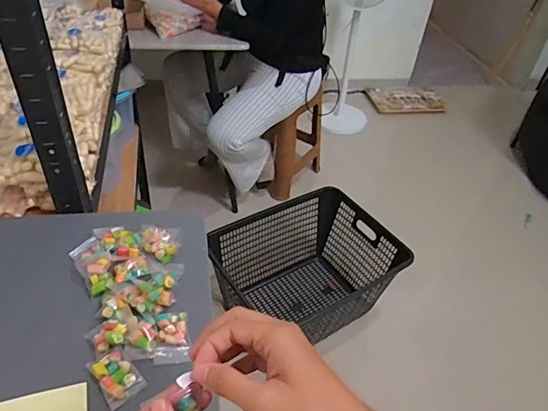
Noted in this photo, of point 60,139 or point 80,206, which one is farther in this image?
point 80,206

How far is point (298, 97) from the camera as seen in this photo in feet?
5.723

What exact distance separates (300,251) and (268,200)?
0.475 meters

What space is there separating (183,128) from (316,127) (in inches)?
26.01

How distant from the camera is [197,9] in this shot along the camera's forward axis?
1.484 m

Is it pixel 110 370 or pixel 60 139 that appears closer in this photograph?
pixel 110 370

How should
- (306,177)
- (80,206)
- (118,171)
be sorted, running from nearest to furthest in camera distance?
1. (80,206)
2. (118,171)
3. (306,177)

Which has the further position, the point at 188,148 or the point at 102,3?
the point at 188,148

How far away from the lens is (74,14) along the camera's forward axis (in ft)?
3.923

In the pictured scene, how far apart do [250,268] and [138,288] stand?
1245 millimetres

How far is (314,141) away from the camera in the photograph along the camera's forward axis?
2.226m

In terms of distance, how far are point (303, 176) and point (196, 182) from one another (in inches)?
23.20

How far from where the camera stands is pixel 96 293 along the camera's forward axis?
19.46 inches

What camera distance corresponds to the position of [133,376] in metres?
0.425

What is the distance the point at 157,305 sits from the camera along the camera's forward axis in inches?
19.04

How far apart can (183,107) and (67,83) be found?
134.7cm

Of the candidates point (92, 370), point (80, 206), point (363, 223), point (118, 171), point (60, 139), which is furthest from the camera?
point (363, 223)

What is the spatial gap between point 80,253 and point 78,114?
292 mm

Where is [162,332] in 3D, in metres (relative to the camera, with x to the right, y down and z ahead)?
(-0.119, 0.136, 0.464)

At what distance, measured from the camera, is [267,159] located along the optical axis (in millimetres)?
2008

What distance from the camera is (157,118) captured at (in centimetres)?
214.3

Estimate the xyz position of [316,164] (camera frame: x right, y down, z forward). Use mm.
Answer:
(233, -221, 2359)

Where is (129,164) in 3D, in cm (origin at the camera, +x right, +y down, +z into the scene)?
(-45.2, -12.7, 135.8)
